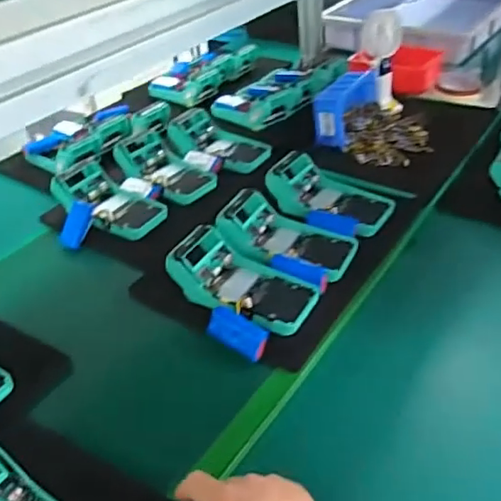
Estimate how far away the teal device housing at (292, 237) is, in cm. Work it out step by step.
Opposite edges: (222, 208), (347, 269)
True size ~ 17.6 cm
Size in the image = sqrt((347 - 222)**2 + (269 - 208)**2) = 139 px
Focal length ~ 530 px
Distance from the camera = focal length * true size / size in the image = 530 * 17.6 / 139 = 67.1 cm
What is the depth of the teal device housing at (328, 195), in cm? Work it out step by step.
Opposite edges: (269, 169), (380, 228)
True size ~ 17.9 cm
Size in the image = sqrt((380 - 269)**2 + (228 - 169)**2) = 126 px
Distance from the camera = focal length * true size / size in the image = 530 * 17.9 / 126 = 75.3 cm
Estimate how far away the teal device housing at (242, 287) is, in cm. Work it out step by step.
Opposite edges: (174, 247), (301, 325)
True size ~ 17.3 cm
Size in the image = sqrt((301 - 174)**2 + (325 - 247)**2) = 149 px
Distance from the camera = focal length * true size / size in the image = 530 * 17.3 / 149 = 61.5 cm
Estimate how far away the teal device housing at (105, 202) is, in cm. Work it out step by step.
Opposite edges: (60, 173), (149, 232)
True size ~ 16.2 cm
Size in the image = sqrt((149 - 60)**2 + (232 - 173)**2) = 107 px
Distance from the camera = focal length * true size / size in the image = 530 * 16.2 / 107 = 80.2 cm
